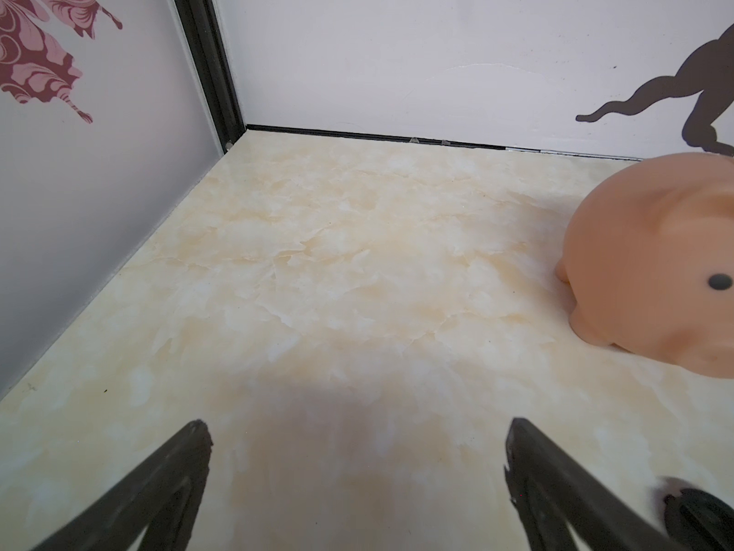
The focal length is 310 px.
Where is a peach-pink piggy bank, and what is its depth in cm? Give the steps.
Location: (676, 262)
Endpoints: (673, 154), (673, 363)
Apparent size = 363 - 154 = 209 px
True size ~ 10.5 cm
Depth = focal length * true size / apparent size = 310 * 10.5 / 209 = 15.6 cm
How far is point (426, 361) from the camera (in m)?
0.20
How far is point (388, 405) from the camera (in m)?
0.18
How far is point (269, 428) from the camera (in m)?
0.17
